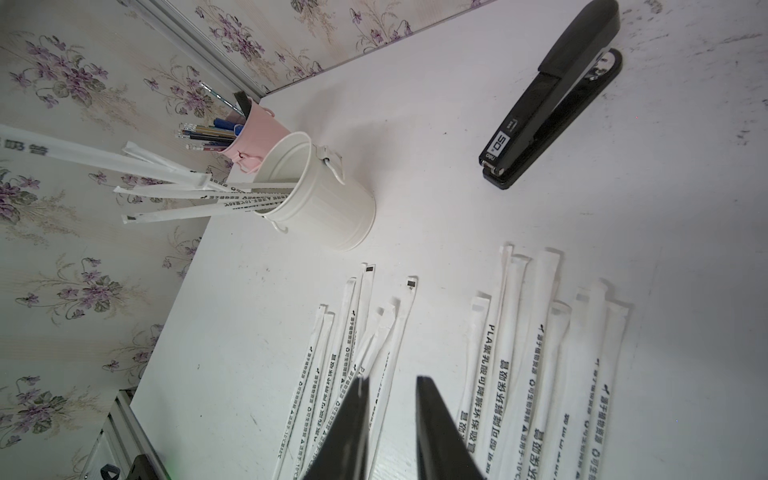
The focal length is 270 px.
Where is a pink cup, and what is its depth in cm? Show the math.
Pixel: (262, 132)
Endpoints: (232, 160), (273, 113)
Apparent span = √((273 - 232)² + (160 - 113)²) = 62 px
Actual span ≈ 9.4 cm
Depth = focal length · actual span / apparent span = 270 · 9.4 / 62 = 40.9 cm
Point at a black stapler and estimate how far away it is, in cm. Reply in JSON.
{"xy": [580, 67], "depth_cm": 21.9}
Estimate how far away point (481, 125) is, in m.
0.308
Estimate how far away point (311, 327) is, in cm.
34.4
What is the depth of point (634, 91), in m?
0.233
